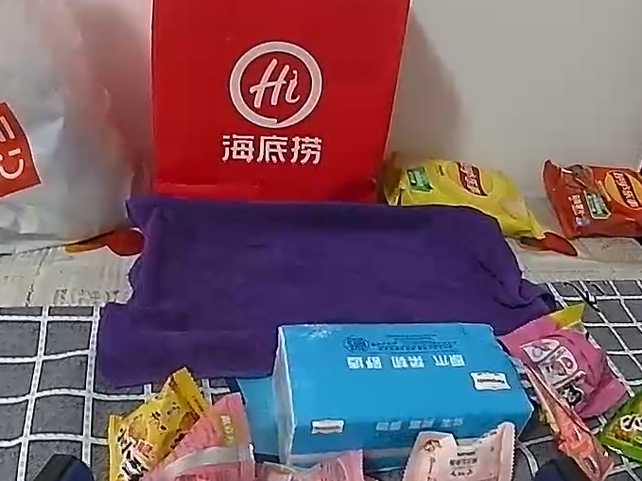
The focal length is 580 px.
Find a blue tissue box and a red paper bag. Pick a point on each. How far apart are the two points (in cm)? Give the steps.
Blue tissue box: at (351, 386), depth ≈ 34.6 cm
Red paper bag: at (277, 54), depth ≈ 48.5 cm
Offset in the image plane ≈ 27.8 cm
Depth offset = 48.5 - 34.6 = 13.9 cm
Total distance = √(offset in the image plane² + depth offset²) = √(27.8² + 13.9²) = 31.1 cm
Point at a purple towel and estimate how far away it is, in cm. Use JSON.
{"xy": [219, 275], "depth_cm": 51.2}
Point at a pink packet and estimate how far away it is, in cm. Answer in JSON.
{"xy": [445, 467], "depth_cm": 33.7}
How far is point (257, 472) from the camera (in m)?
0.344
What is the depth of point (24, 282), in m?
0.479
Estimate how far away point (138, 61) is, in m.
0.556
